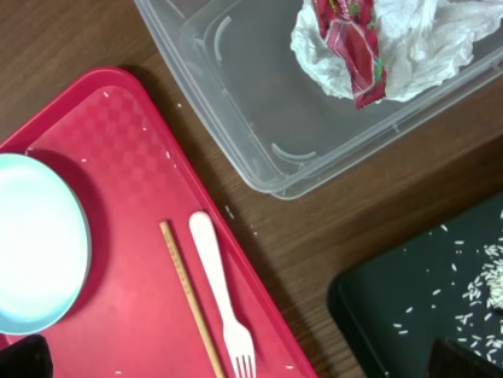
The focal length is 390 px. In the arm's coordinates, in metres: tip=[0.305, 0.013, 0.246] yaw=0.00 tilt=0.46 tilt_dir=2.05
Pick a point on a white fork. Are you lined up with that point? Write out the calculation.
White fork: at (237, 337)
Where the gripper would land: (304, 244)
Offset right in the picture ≈ -0.059 m
Offset up in the picture ≈ -0.086 m
Picture right, in the arm's axes = (cos(yaw), sin(yaw)) = (cos(0.00), sin(0.00)) = (1.000, 0.000)
Picture up, in the arm's axes = (-sin(yaw), cos(yaw)) = (0.000, 1.000)
Move = offset right × picture right + offset up × picture up = -0.059 × (1.000, 0.000) + (-0.086) × (0.000, 1.000) = (-0.059, -0.086) m
New position = tip + move = (0.305, 0.013) + (-0.059, -0.086) = (0.246, -0.073) m
Distance to move = √((-0.059)² + (-0.086)²) = 0.104 m
Lined up (within 0.02 m)? 0.104 ≥ 0.02, so no
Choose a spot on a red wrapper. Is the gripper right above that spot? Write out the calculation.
Red wrapper: at (335, 24)
Where the gripper would land: (304, 244)
Offset right in the picture ≈ 0.025 m
Offset up in the picture ≈ 0.174 m
Picture right, in the arm's axes = (cos(yaw), sin(yaw)) = (cos(0.00), sin(0.00)) = (1.000, 0.000)
Picture up, in the arm's axes = (-sin(yaw), cos(yaw)) = (0.000, 1.000)
Move = offset right × picture right + offset up × picture up = 0.025 × (1.000, 0.000) + 0.174 × (0.000, 1.000) = (0.025, 0.174) m
New position = tip + move = (0.305, 0.013) + (0.025, 0.174) = (0.330, 0.187) m
Distance to move = √(0.025² + 0.174²) = 0.176 m
Lined up (within 0.02 m)? 0.176 ≥ 0.02, so no
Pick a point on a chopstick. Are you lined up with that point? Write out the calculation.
Chopstick: at (164, 224)
Where the gripper would land: (304, 244)
Offset right in the picture ≈ -0.131 m
Offset up in the picture ≈ 0.016 m
Picture right, in the arm's axes = (cos(yaw), sin(yaw)) = (cos(0.00), sin(0.00)) = (1.000, 0.000)
Picture up, in the arm's axes = (-sin(yaw), cos(yaw)) = (0.000, 1.000)
Move = offset right × picture right + offset up × picture up = -0.131 × (1.000, 0.000) + 0.016 × (0.000, 1.000) = (-0.131, 0.016) m
New position = tip + move = (0.305, 0.013) + (-0.131, 0.016) = (0.174, 0.029) m
Distance to move = √((-0.131)² + 0.016²) = 0.132 m
Lined up (within 0.02 m)? 0.132 ≥ 0.02, so no
